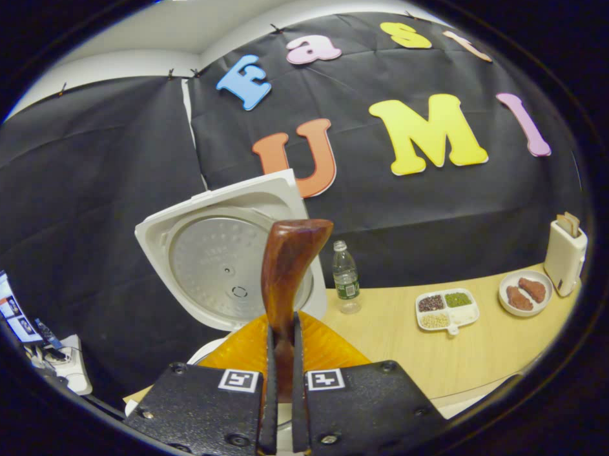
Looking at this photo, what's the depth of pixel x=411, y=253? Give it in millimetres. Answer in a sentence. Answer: The depth of pixel x=411, y=253 is 645 millimetres.
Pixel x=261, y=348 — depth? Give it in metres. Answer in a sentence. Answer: From the lens, pixel x=261, y=348 is about 0.092 metres away.
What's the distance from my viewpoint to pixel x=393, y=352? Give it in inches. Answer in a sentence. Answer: The distance between the lens and pixel x=393, y=352 is 13.8 inches.
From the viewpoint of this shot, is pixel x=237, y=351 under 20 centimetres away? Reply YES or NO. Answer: YES
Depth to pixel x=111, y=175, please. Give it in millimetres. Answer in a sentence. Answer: Looking through the camera, pixel x=111, y=175 is about 634 millimetres away.
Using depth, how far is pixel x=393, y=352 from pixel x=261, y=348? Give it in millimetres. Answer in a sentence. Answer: The straight-line distance between pixel x=393, y=352 and pixel x=261, y=348 is 421 millimetres.
